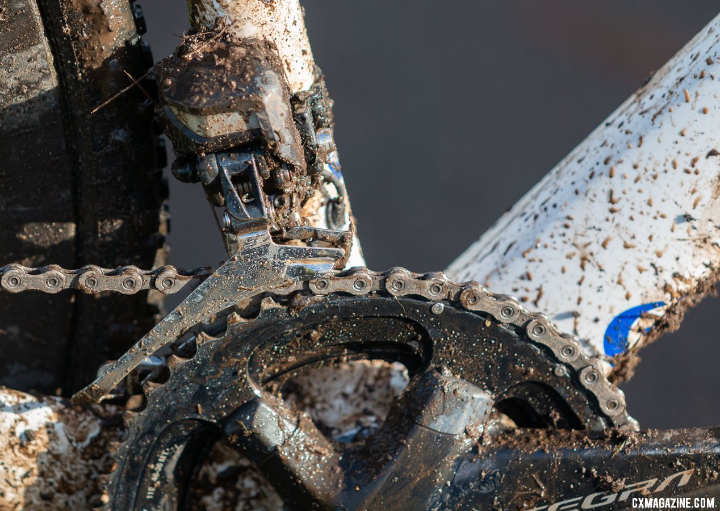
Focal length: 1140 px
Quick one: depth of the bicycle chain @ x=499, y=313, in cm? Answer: around 36.7 cm
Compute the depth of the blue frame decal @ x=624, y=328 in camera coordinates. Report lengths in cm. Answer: around 41.9 cm
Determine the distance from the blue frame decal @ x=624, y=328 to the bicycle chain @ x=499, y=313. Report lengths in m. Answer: around 0.074 m
